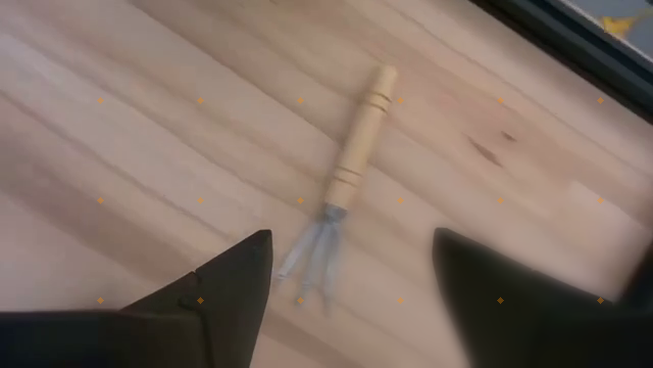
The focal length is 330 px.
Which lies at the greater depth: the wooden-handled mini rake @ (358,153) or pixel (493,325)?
The wooden-handled mini rake @ (358,153).

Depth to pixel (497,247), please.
Approx. 22.9 centimeters.

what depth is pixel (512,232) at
Approx. 23.0 centimeters.

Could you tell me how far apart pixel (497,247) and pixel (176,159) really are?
Approx. 22.5 centimeters.

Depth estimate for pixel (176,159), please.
Approx. 21.5 centimeters.

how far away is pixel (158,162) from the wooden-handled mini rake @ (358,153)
Approx. 13.1 centimeters.

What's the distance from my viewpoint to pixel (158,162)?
Approx. 21.5 centimeters.

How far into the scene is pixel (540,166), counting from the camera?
Approx. 23.2 centimeters.

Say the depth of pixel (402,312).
Approx. 22.3 centimeters.

